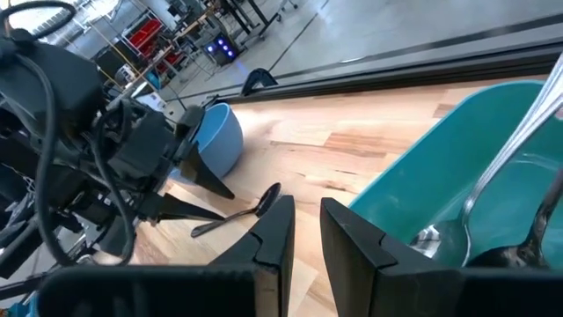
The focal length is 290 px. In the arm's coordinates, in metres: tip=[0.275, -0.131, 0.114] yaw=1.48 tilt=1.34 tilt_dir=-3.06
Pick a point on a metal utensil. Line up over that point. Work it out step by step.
Metal utensil: at (270, 195)
Spot straight below the gripper: below the picture
Gap right in the picture ≈ -0.116 m
Gap up in the picture ≈ 0.176 m
Picture right, in the arm's axes = (cos(yaw), sin(yaw)) = (cos(1.48), sin(1.48)) = (0.091, 0.996)
Picture up, in the arm's axes = (-sin(yaw), cos(yaw)) = (-0.996, 0.091)
Move = gap right × picture right + gap up × picture up = -0.116 × (0.091, 0.996) + 0.176 × (-0.996, 0.091) = (-0.186, -0.100) m
New position = tip + move = (0.275, -0.131) + (-0.186, -0.100) = (0.089, -0.231) m
Length of the move = √((-0.186)² + (-0.100)²) = 0.211 m
Lined up to begin with (within 0.02 m)? 0.211 ≥ 0.02, so no
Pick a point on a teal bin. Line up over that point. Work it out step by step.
Teal bin: at (415, 196)
Spot straight below the gripper: below the picture
Gap right in the picture ≈ 0.031 m
Gap up in the picture ≈ 0.064 m
Picture right, in the arm's axes = (cos(yaw), sin(yaw)) = (cos(1.48), sin(1.48)) = (0.091, 0.996)
Picture up, in the arm's axes = (-sin(yaw), cos(yaw)) = (-0.996, 0.091)
Move = gap right × picture right + gap up × picture up = 0.031 × (0.091, 0.996) + 0.064 × (-0.996, 0.091) = (-0.061, 0.037) m
New position = tip + move = (0.275, -0.131) + (-0.061, 0.037) = (0.214, -0.094) m
Length of the move = √((-0.061)² + 0.037²) = 0.071 m
Lined up to begin with (within 0.02 m)? 0.071 ≥ 0.02, so no
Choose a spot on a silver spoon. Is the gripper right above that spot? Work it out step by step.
Silver spoon: at (442, 241)
Spot straight below the gripper: below the picture
Gap right in the picture ≈ 0.032 m
Gap up in the picture ≈ 0.031 m
Picture right, in the arm's axes = (cos(yaw), sin(yaw)) = (cos(1.48), sin(1.48)) = (0.091, 0.996)
Picture up, in the arm's axes = (-sin(yaw), cos(yaw)) = (-0.996, 0.091)
Move = gap right × picture right + gap up × picture up = 0.032 × (0.091, 0.996) + 0.031 × (-0.996, 0.091) = (-0.028, 0.035) m
New position = tip + move = (0.275, -0.131) + (-0.028, 0.035) = (0.247, -0.096) m
Length of the move = √((-0.028)² + 0.035²) = 0.045 m
Lined up (within 0.02 m)? 0.045 ≥ 0.02, so no
